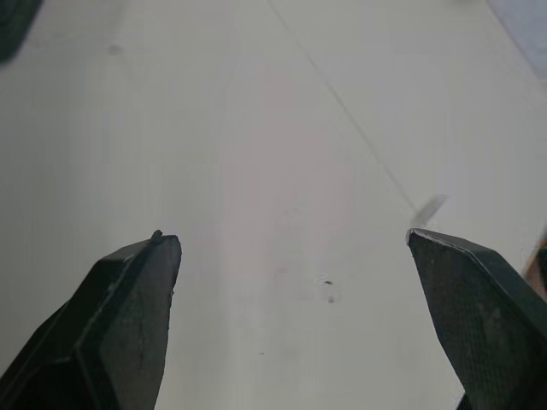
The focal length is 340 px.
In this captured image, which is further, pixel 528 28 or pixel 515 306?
pixel 528 28

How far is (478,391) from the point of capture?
6.7 cm

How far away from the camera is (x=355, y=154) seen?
0.905 feet

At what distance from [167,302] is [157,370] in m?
0.019

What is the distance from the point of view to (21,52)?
7.11 inches

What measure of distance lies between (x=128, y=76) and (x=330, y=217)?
162 millimetres

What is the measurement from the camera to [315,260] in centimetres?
22.8

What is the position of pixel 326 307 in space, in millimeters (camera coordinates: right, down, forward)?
(35, 66, 220)

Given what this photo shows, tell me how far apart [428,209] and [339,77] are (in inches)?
5.55

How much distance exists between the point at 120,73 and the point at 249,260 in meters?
0.139

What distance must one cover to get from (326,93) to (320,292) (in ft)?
0.541

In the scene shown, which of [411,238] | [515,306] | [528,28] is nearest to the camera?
[515,306]

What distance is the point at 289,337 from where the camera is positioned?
0.203 m

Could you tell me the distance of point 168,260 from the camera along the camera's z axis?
0.094 meters

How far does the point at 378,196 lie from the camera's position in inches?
10.70

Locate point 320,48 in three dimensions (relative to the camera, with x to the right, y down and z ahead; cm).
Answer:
(4.2, -14.1, 29.5)

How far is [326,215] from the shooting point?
24.4 cm

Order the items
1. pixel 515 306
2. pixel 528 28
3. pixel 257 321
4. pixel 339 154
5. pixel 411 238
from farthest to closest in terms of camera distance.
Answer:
pixel 528 28
pixel 339 154
pixel 257 321
pixel 411 238
pixel 515 306

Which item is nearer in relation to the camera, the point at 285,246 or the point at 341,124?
the point at 285,246

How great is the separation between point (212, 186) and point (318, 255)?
8.5 cm

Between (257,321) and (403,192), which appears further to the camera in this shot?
(403,192)

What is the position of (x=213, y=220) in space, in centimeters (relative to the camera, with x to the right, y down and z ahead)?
(-3.6, 0.9, 20.6)

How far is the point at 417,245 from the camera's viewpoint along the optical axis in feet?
0.320
